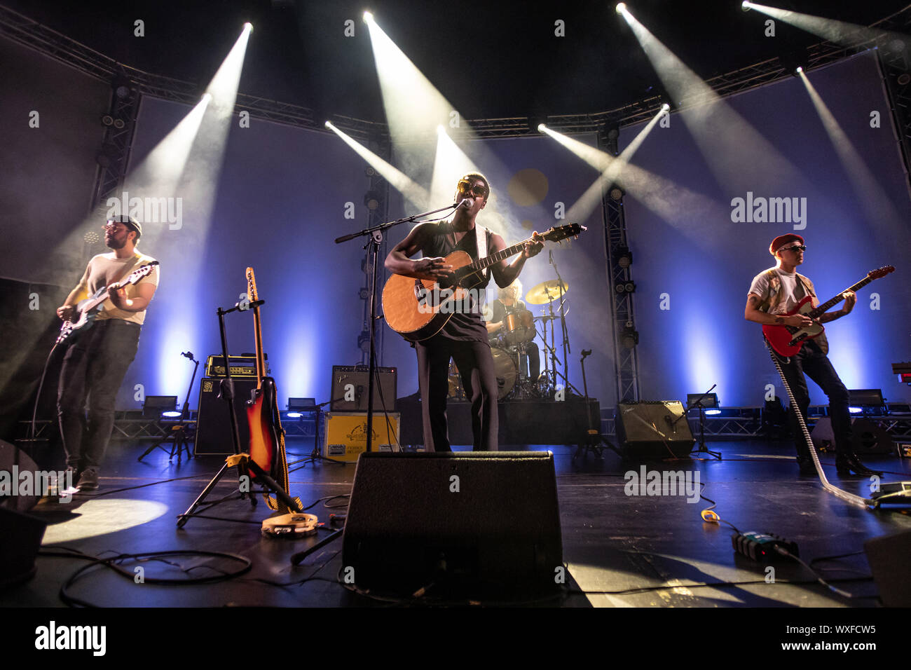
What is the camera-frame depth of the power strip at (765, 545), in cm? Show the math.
Edges: (731, 543), (799, 553)
Real size parallel to the image plane ~ 29.0 cm
Size in pixels = sqrt((799 - 731)**2 + (553 - 543)**2) = 69 px
Focal length ~ 440 px
Distance = focal length * real size / size in pixels = 440 * 29.0 / 69 = 184.9 cm
